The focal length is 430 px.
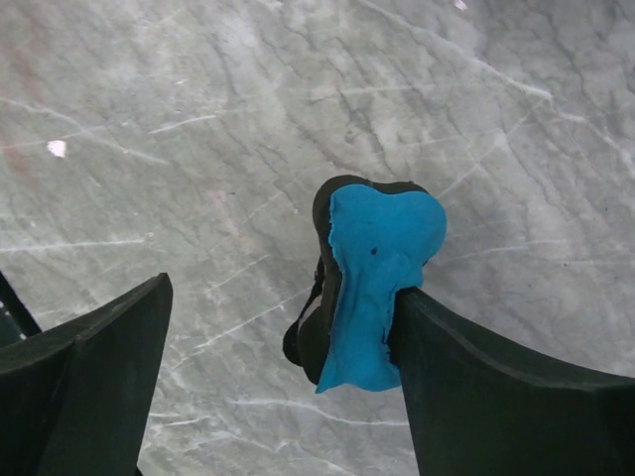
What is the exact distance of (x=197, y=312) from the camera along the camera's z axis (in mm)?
209

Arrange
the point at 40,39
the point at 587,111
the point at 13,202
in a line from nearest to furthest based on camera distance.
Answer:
the point at 587,111
the point at 40,39
the point at 13,202

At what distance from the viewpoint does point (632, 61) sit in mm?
154

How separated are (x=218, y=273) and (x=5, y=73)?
0.438ft

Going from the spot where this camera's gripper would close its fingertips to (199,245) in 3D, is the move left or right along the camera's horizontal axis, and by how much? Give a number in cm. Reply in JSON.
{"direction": "left", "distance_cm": 4.2}

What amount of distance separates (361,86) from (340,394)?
0.142m

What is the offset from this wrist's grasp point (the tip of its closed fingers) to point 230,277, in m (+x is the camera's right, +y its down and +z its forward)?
(-0.028, 0.000, 0.052)

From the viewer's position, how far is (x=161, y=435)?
236 mm

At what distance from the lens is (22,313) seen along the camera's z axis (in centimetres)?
22.7

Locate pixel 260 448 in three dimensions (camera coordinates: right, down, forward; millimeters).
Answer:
(-31, 112, 228)

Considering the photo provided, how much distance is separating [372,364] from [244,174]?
0.313ft

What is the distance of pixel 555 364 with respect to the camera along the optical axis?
0.083 metres

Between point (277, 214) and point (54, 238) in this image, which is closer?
point (277, 214)

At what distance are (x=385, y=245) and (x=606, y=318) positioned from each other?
11.6 centimetres

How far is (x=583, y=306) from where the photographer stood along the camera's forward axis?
182 mm

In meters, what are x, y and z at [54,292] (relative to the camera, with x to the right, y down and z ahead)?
(-0.139, 0.029, 0.218)

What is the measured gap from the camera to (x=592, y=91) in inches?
6.24

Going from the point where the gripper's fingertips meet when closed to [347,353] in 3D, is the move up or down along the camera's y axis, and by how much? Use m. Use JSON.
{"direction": "down", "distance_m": 0.020}

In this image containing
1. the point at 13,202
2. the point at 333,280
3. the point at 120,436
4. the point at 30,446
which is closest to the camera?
the point at 30,446

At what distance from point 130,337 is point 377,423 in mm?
143

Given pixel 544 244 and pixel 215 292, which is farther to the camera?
pixel 215 292

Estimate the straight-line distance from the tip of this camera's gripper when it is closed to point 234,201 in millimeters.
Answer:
58

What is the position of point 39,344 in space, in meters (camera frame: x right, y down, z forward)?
(-0.059, 0.023, 0.088)

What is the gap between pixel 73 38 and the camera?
0.586ft

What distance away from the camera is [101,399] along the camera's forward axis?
0.096m

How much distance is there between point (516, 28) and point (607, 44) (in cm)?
3.1

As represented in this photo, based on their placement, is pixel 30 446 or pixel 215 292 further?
pixel 215 292
